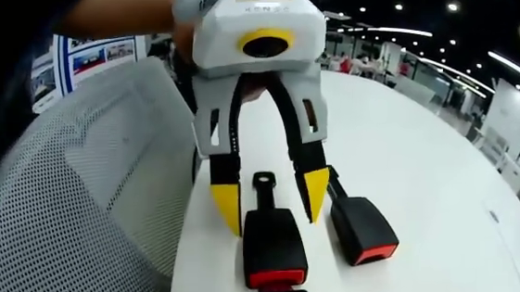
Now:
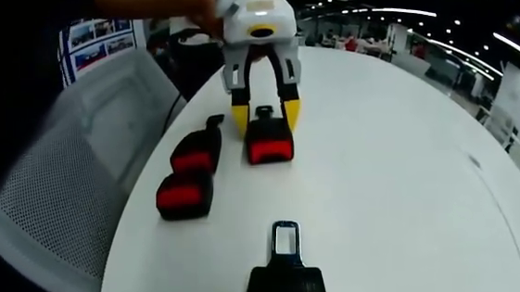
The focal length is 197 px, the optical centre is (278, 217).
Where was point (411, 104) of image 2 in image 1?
[436, 150]
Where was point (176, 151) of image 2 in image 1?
[249, 257]
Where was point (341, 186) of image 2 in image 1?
[421, 285]
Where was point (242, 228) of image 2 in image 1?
out of view
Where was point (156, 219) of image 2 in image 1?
out of view
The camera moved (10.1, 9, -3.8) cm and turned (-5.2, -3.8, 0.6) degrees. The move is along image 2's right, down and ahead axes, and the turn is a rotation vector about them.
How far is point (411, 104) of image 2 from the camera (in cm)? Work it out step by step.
Same point in image 1: (436, 150)
Lens distortion: too large to triangulate
Depth by eye ≈ 39.6 cm
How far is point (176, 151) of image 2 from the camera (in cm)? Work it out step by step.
Same point in image 1: (249, 257)
Lens distortion: too large to triangulate
Depth by eye ≈ 18.8 cm
